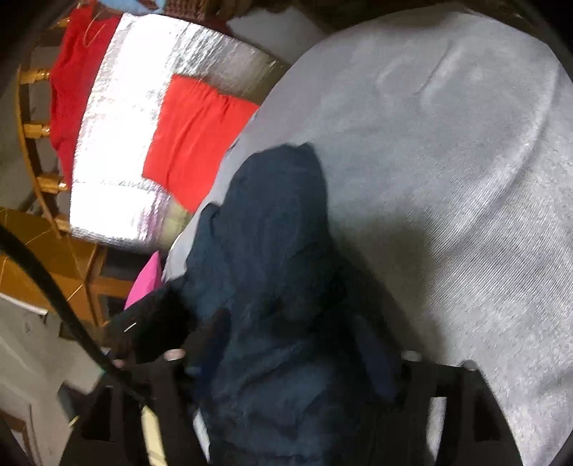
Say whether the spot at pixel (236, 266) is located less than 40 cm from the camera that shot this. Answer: yes
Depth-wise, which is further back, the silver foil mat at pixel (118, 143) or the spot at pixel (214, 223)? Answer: silver foil mat at pixel (118, 143)
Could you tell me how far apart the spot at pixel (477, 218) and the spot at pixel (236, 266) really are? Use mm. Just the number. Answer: 240
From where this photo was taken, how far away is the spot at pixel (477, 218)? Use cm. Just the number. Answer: 9.0
